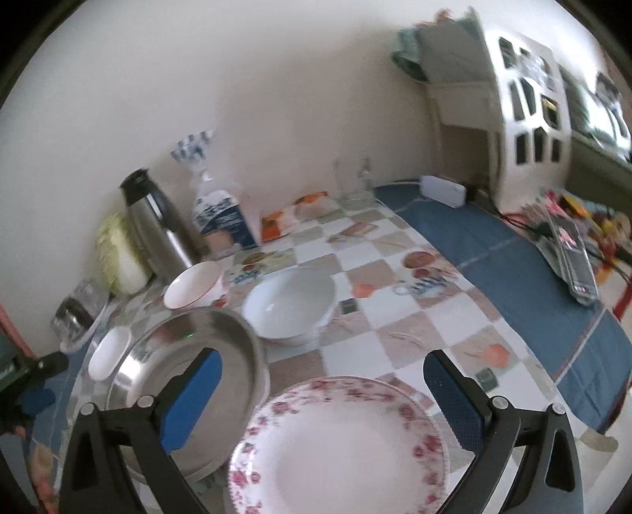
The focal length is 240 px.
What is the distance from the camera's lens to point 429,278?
0.322 m

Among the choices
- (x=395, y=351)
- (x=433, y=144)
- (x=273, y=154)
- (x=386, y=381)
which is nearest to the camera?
(x=386, y=381)

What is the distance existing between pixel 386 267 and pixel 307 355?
179mm

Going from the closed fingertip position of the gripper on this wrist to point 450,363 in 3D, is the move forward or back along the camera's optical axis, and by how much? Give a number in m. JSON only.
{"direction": "back", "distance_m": 0.044}

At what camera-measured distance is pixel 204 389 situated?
0.277 ft

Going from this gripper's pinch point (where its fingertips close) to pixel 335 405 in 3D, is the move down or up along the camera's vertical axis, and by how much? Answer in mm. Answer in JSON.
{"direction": "down", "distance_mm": 84}

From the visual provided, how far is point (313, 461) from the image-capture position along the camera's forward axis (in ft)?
0.567

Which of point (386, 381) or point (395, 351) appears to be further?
point (395, 351)

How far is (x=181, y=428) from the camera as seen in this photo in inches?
2.48

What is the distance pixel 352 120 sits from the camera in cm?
51.2

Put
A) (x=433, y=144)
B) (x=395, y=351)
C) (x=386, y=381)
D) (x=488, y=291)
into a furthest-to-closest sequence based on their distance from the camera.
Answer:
(x=433, y=144) > (x=488, y=291) > (x=395, y=351) > (x=386, y=381)

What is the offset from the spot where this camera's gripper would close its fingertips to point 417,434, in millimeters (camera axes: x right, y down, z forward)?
(81, 95, 32)

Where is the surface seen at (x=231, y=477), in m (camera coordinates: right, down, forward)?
(-0.078, 0.173, 0.148)

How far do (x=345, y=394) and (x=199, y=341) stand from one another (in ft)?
0.667

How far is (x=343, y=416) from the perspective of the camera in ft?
0.661

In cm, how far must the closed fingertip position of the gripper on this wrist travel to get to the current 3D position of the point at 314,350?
15.9

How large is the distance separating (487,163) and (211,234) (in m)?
0.848

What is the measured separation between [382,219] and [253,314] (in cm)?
32.9

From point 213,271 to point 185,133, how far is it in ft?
1.223

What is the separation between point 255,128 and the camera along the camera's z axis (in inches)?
18.92

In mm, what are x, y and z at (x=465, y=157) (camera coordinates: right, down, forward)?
(444, -371, 580)

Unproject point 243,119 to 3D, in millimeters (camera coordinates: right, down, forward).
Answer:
(-182, -375, 461)

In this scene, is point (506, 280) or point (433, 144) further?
point (433, 144)

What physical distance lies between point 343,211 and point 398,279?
0.274 meters

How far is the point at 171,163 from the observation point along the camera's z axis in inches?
18.55

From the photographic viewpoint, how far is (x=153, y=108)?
378mm

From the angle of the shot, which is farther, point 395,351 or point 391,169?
point 391,169
